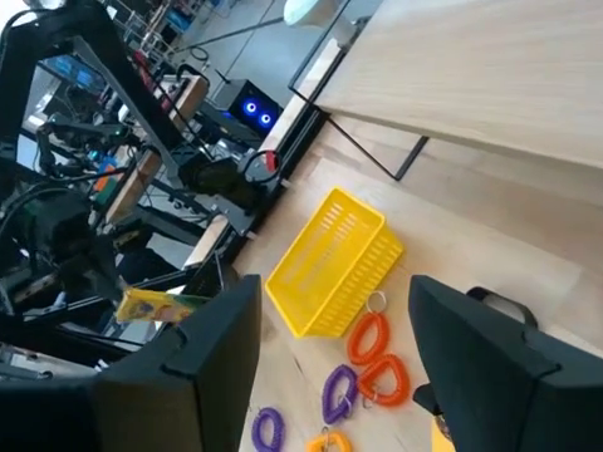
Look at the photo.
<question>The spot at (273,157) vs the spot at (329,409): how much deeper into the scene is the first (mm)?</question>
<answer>300 mm</answer>
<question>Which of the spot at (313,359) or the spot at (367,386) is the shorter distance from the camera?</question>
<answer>the spot at (367,386)</answer>
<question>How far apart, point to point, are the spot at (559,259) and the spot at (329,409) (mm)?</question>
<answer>252 mm</answer>
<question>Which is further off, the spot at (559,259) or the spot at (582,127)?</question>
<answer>the spot at (559,259)</answer>
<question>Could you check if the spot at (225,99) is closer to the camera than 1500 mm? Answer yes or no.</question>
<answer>no</answer>
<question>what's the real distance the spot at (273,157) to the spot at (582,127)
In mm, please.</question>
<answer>556 mm</answer>
